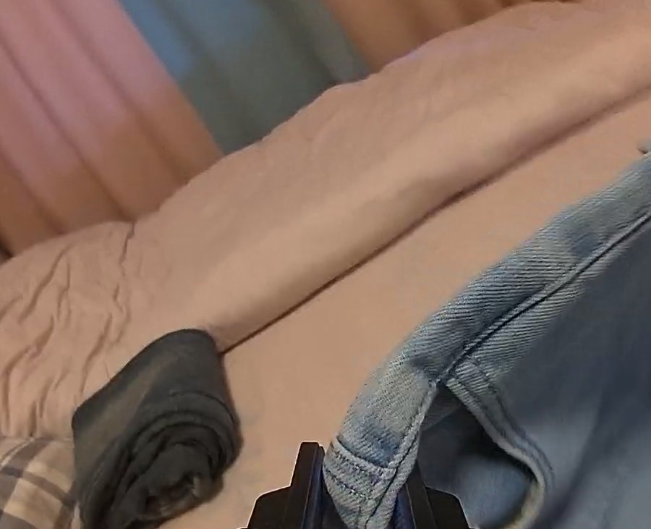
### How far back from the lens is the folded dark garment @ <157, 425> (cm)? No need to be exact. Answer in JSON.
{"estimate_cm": 34}

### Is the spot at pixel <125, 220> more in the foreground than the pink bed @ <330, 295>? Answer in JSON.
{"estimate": false}

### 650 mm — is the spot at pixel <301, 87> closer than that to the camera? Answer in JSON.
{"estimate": false}

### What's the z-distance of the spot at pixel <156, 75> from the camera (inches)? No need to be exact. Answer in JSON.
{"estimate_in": 46}

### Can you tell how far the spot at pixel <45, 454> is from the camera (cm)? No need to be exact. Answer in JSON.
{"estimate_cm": 47}

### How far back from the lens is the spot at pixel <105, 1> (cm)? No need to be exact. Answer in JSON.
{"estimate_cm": 105}

